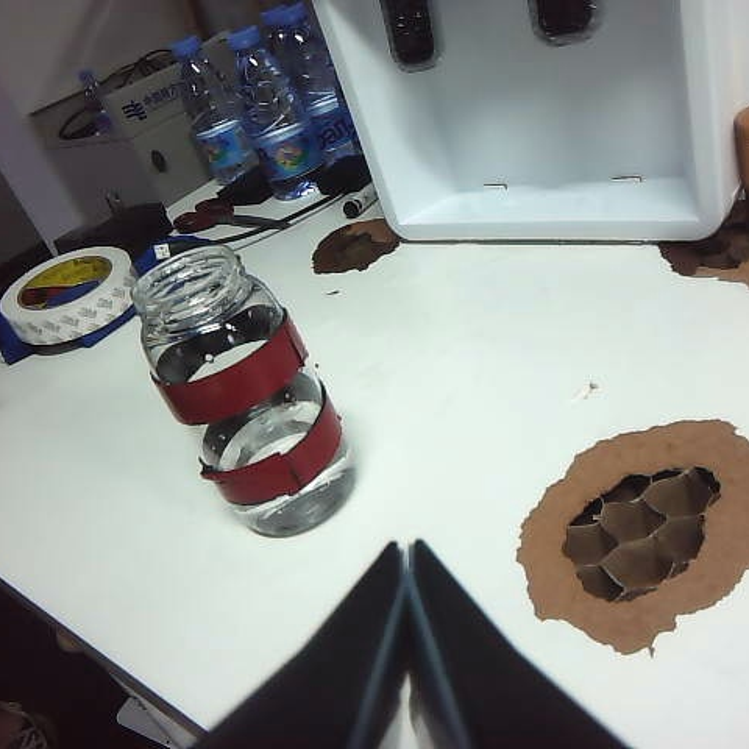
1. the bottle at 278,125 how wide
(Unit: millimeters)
62 mm
